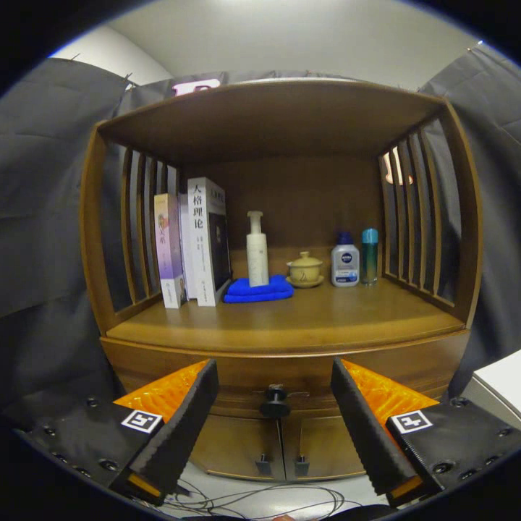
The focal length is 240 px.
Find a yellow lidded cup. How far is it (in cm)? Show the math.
Position in the image: (305, 270)
Endpoints: (287, 270), (324, 269)
Apparent size = sqrt((324 - 287)^2 + (270 - 269)^2) = 37 px
True size ≈ 7.8 cm
Distance from the camera = focal length * true size / apparent size = 240 * 7.8 / 37 = 50.6 cm
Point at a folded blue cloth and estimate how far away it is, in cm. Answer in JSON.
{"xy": [258, 289], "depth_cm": 44.3}
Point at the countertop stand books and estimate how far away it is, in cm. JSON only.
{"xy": [195, 242], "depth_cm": 39.9}
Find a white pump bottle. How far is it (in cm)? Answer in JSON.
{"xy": [257, 250], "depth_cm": 48.7}
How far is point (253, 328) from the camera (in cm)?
31.8
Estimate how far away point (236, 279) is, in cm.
59.0
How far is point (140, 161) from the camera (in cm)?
36.9
